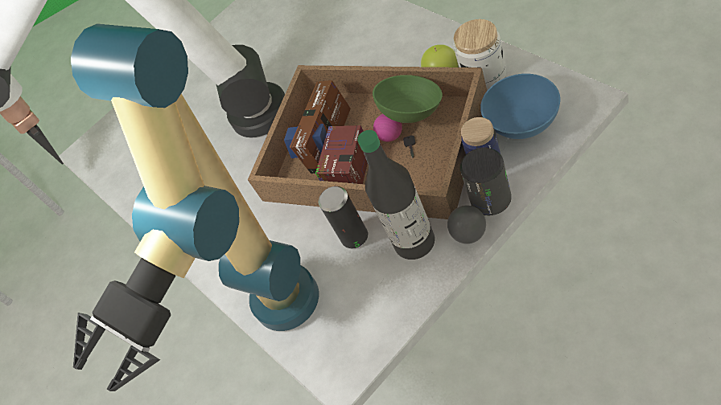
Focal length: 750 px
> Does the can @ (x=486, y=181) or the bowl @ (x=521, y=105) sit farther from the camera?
the bowl
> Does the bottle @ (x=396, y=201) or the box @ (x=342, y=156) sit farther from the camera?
the box
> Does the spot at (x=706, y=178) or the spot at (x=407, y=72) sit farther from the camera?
the spot at (x=706, y=178)
